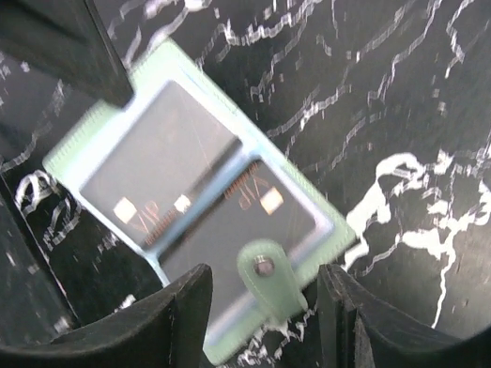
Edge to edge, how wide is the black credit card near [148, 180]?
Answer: Approx. 0.052 meters
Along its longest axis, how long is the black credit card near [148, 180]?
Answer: Approx. 0.078 meters
